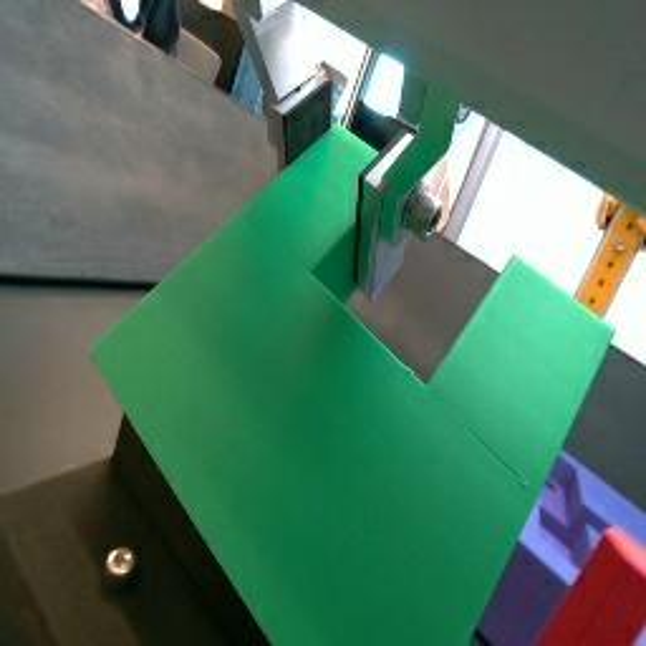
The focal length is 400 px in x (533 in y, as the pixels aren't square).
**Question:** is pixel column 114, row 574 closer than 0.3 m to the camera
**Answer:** Yes

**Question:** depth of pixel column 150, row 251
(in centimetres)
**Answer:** 36.1 cm

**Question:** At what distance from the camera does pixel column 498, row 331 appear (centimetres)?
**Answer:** 10.3 cm

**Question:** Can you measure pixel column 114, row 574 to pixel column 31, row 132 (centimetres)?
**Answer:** 26.9 cm

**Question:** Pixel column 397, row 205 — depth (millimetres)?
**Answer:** 115 mm

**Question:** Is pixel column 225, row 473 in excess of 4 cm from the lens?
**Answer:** Yes

